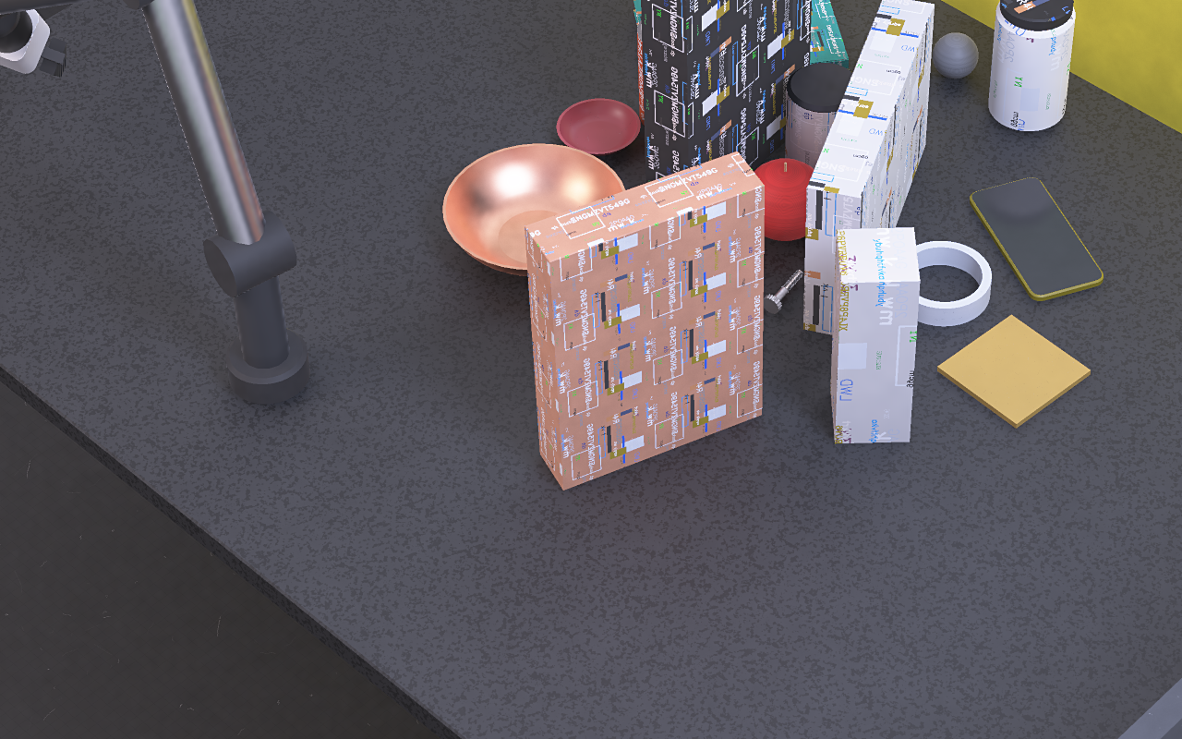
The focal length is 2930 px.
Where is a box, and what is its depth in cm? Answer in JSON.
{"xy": [647, 318], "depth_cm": 257.2}
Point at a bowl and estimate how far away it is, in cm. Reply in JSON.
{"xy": [520, 198], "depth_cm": 294.1}
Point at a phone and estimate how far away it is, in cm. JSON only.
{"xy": [1036, 239], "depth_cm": 287.5}
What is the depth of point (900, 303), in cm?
257.5
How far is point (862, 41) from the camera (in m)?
3.106
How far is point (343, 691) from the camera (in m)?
3.371
